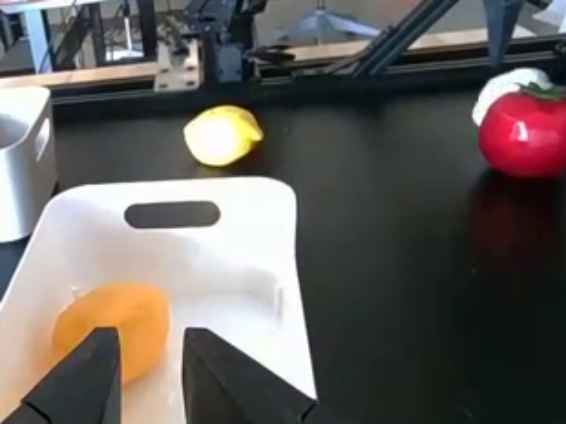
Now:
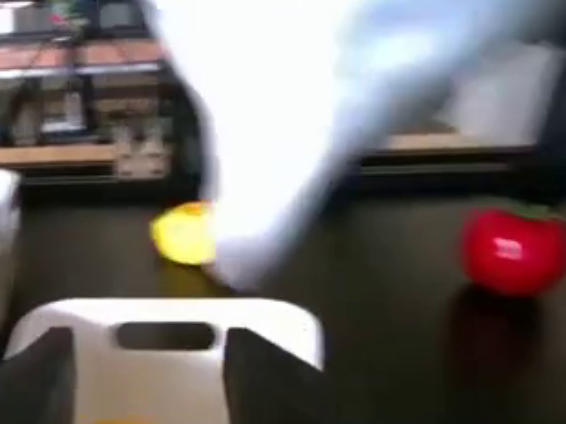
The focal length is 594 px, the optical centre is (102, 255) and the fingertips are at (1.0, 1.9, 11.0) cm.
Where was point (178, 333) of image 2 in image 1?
[182, 212]
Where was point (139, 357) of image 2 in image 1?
[144, 234]
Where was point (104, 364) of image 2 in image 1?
[116, 240]
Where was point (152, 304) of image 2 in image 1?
[158, 186]
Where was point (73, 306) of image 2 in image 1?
[87, 192]
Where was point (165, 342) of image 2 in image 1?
[169, 221]
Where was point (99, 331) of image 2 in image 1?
[110, 215]
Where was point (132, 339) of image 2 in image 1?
[139, 218]
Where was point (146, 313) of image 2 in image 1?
[153, 196]
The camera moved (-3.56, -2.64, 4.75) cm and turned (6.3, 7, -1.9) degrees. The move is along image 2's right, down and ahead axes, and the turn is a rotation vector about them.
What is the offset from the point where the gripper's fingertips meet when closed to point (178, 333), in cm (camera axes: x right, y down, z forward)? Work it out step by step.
Match in image 1: (182, 212)
Lens distortion: small
With the camera's turn undone = (182, 212) rotated by (-6.3, -7, 1.9) degrees = (109, 279)
Parallax in x = 109 - 178 = -69 px
Pixels from centre = 109 - 102 = 7 px
Depth = (focal length · move right - pixels from centre · move ahead) / parallax = (594 · (-3.56) - 7 · 4.75) / (-69) = (-2114.64 - 33.25) / (-69) = -2147.89 / (-69) = 31.1 cm
Right of the camera = (x - centre x) · depth / focal length = (178 - 102) · 31.1 / 594 = 4.0 cm
Down from the camera = (y - centre y) · depth / focal length = (333 - 255) · 31.1 / 594 = 4.1 cm
From the fingertips = (right, down, depth) - fingertips = (4.0, 4.1, 31.1) - (1.0, 1.9, 11.0) = (3.0, 2.2, 20.1) cm
Between the fingers? no
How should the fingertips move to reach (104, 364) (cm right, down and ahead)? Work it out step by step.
Match in image 1: (116, 240)
Lens distortion: small
With the camera's turn undone = (116, 240) rotated by (-6.3, -7, 1.9) degrees = (43, 305)
Parallax in x = 43 - 104 = -61 px
Pixels from centre = 43 - 102 = -59 px
Depth = (focal length · move right - pixels from centre · move ahead) / parallax = (594 · (-3.56) - (-59) · 4.75) / (-61) = (-2114.64 - (-280.25)) / (-61) = -1834.39 / (-61) = 30.1 cm
Right of the camera = (x - centre x) · depth / focal length = (104 - 102) · 30.1 / 594 = 0.1 cm
Down from the camera = (y - centre y) · depth / focal length = (364 - 255) · 30.1 / 594 = 5.5 cm
From the fingertips = (right, down, depth) - fingertips = (0.1, 5.5, 30.1) - (1.0, 1.9, 11.0) = (-0.9, 3.6, 19.1) cm
Between the fingers? no
